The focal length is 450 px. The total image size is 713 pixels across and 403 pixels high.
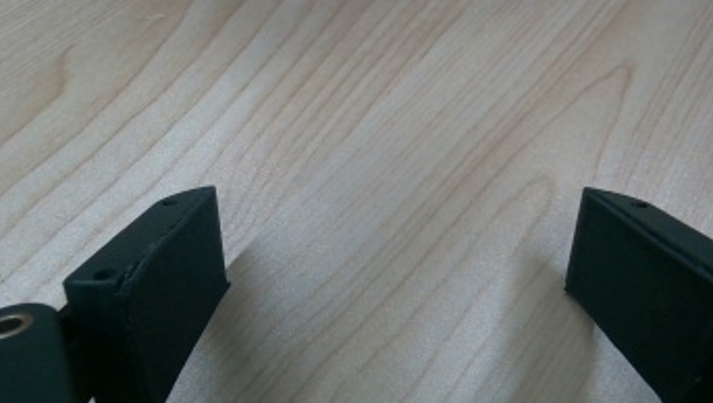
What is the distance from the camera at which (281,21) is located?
0.141 metres

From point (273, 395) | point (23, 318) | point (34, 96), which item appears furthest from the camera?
point (34, 96)

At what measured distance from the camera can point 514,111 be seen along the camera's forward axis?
0.125 meters

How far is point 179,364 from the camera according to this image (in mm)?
75

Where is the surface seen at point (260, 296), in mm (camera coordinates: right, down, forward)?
(-21, 21, 101)

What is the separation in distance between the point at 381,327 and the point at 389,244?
0.065 ft

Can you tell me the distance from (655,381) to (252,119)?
106 mm

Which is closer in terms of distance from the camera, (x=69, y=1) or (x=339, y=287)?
(x=339, y=287)

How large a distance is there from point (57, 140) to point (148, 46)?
38mm

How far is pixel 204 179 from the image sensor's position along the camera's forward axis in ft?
0.378

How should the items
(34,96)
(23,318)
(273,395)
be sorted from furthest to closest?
1. (34,96)
2. (273,395)
3. (23,318)

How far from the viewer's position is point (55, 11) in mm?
143

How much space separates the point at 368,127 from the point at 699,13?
0.376ft

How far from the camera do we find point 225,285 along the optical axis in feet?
0.335

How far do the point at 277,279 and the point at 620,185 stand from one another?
0.291 ft

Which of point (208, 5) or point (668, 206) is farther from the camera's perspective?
point (208, 5)

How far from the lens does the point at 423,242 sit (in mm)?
107

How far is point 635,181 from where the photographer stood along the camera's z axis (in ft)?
0.375

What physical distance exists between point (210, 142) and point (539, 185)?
0.282 feet

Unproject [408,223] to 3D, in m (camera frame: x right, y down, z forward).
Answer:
(0.013, 0.005, 0.109)

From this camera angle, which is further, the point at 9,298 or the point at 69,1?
the point at 69,1

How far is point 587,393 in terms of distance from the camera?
0.299 feet

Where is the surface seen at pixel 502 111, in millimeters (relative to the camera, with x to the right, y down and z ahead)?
(40, -25, 125)
